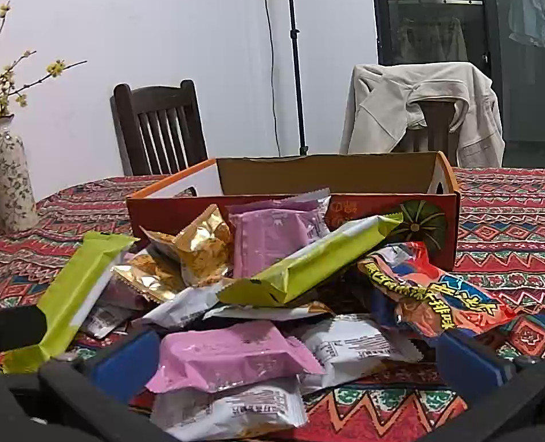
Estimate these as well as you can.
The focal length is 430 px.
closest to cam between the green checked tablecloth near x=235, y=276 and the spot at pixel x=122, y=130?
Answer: No green checked tablecloth in this image
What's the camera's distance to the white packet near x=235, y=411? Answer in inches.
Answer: About 8 in
